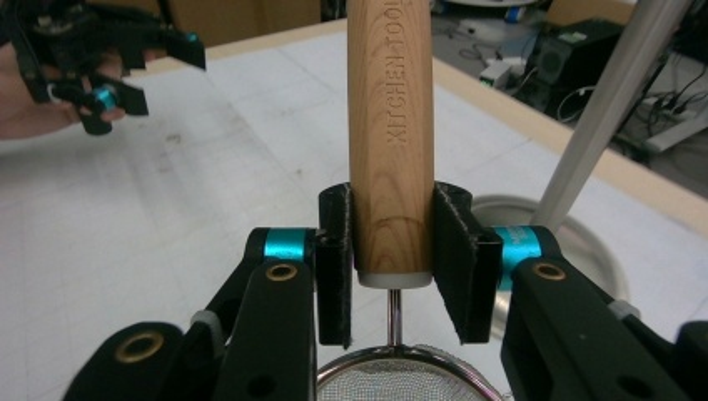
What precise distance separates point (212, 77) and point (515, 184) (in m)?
0.42

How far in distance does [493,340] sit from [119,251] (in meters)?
0.29

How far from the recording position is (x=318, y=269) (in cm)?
7.3

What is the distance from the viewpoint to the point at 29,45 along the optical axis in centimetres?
26.2

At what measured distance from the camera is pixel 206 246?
0.977 feet

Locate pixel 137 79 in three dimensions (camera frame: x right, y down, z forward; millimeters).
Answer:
(-304, -170, 507)

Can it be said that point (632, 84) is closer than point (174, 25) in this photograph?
Yes

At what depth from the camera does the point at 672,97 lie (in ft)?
5.55

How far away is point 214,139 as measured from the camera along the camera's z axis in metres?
0.41

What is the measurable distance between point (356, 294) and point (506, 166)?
0.22 metres

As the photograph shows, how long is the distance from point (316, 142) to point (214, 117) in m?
0.14

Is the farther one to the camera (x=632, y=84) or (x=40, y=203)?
(x=40, y=203)

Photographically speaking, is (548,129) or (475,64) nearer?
(548,129)

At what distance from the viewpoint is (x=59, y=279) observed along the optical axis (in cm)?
27.3

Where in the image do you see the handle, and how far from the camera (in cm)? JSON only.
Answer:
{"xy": [389, 126], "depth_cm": 8.7}

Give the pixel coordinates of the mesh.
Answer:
(401, 380)

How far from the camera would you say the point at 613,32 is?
56.65 inches

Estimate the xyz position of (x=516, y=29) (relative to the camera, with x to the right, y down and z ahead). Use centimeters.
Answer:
(110.9, -116.0, 245.1)

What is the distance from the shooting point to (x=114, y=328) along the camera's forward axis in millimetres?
246
